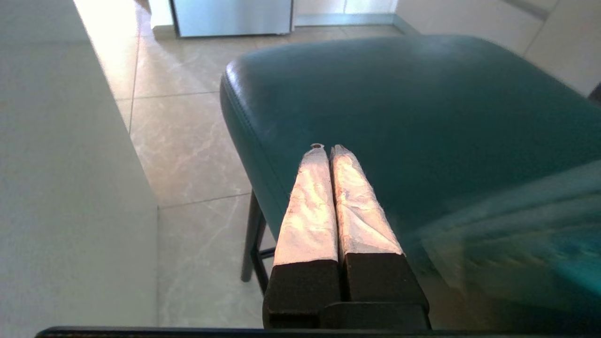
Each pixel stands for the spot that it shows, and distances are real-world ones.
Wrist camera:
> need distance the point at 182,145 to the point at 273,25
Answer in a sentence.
The estimated distance from the point at 273,25 to the point at 182,145 is 103.2 centimetres.
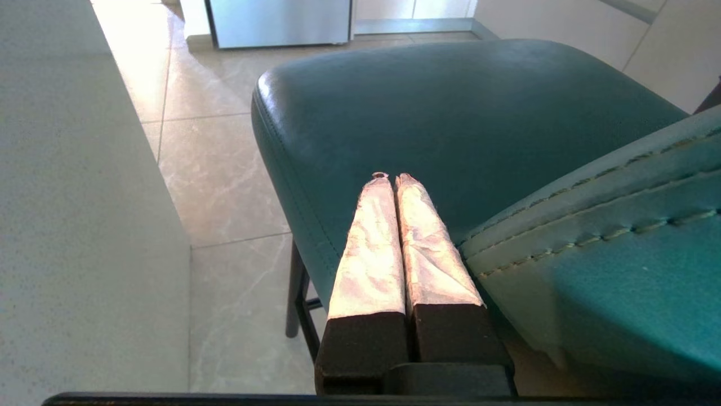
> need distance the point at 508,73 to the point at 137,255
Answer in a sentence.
The estimated distance from the point at 137,255 to the point at 508,73 is 57.1 centimetres.
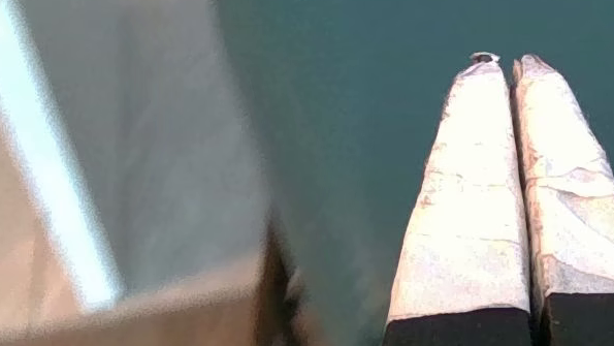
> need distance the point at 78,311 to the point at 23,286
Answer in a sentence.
The estimated distance from the point at 23,286 to the point at 78,311 is 8.2 centimetres.
